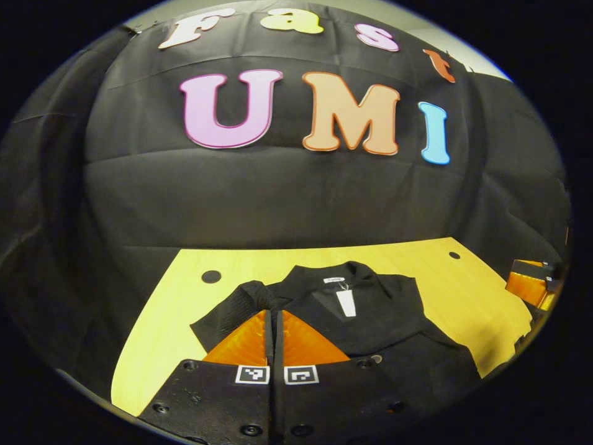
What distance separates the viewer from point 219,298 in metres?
0.28

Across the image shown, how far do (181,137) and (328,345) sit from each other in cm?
45.2

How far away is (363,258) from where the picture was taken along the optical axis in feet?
1.41

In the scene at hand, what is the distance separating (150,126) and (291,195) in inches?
14.91

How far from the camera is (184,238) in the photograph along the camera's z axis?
0.41 m

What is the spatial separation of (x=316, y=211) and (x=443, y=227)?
0.46 meters

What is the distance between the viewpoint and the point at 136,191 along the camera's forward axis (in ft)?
1.13

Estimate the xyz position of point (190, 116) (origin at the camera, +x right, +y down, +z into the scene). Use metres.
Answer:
(-0.215, -0.257, 0.314)

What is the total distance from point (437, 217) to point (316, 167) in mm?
425

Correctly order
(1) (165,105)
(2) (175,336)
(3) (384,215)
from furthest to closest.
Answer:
(3) (384,215) → (1) (165,105) → (2) (175,336)

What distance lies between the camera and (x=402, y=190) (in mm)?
441

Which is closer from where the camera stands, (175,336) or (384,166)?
(175,336)

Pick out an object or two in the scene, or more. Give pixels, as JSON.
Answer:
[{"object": "black garment", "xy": [375, 322]}, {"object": "black sleeve", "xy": [242, 300]}, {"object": "yellow table", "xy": [164, 334]}]

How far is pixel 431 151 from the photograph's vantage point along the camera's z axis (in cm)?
40.6

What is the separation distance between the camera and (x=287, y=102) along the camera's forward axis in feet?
1.08

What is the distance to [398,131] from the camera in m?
0.38

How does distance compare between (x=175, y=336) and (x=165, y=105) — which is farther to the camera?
(x=165, y=105)

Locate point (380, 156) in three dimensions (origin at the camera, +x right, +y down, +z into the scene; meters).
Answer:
(0.195, -0.170, 0.399)
